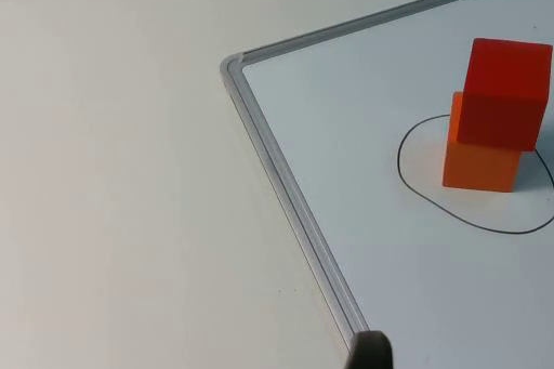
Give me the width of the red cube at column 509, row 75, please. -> Approximately 1.9 in.
